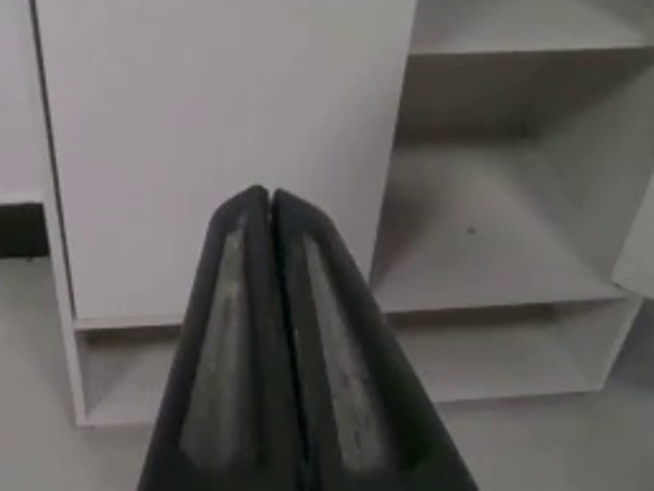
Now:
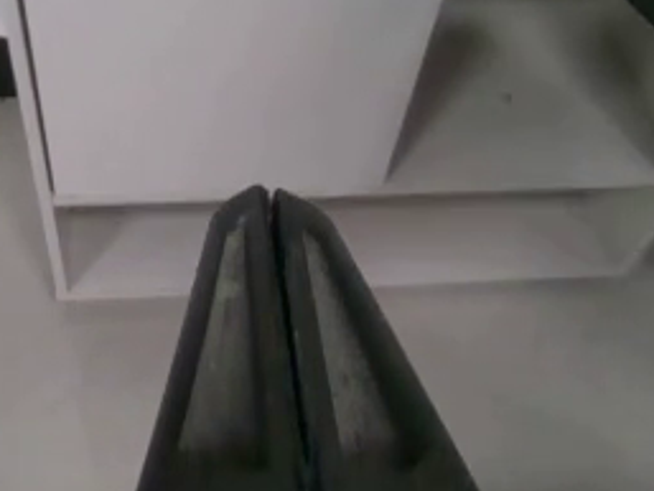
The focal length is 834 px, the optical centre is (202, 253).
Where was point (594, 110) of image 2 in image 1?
[549, 240]
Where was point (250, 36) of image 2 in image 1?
[238, 176]
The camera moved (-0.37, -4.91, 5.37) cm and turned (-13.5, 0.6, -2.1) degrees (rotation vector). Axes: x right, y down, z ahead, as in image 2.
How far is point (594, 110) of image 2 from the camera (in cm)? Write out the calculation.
Same point in image 1: (549, 240)
Lens distortion: small
Corrected for the turn = (549, 240) rotated by (13.5, -0.6, 2.1) degrees = (553, 53)
Shift in y = 53 - 110 = -57 px
Pixels from centre = 53 - 253 = -200 px
Depth = (focal length × move down - pixels from centre × move ahead) / shift = (834 × (-4.91) - (-200) × 5.37) / (-57) = (-4094.94 - (-1074)) / (-57) = -3020.94 / (-57) = 53.0 cm
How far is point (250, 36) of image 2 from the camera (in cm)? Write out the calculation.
Same point in image 1: (238, 176)
Lens distortion: small
Corrected for the turn = (238, 176) rotated by (13.5, -0.6, 2.1) degrees = (238, -29)
Shift in y = -29 - 36 = -65 px
Pixels from centre = -29 - 253 = -282 px
Depth = (focal length × move down - pixels from centre × move ahead) / shift = (834 × (-4.91) - (-282) × 5.37) / (-65) = (-4094.94 - (-1514.34)) / (-65) = -2580.6 / (-65) = 39.7 cm
